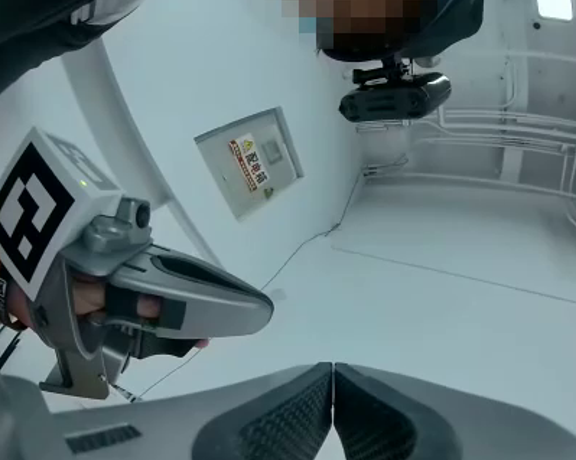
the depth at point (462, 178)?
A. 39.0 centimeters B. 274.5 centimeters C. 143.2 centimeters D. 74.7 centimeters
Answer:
C.
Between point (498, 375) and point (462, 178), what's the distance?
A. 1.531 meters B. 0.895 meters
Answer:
A.
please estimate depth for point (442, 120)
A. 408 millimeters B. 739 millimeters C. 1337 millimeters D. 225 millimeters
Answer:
C.
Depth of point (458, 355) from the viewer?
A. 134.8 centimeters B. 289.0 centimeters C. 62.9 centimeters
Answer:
C.
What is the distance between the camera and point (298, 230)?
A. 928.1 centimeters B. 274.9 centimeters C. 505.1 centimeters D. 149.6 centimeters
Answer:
D.
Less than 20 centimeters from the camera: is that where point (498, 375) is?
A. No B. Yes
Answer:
A.
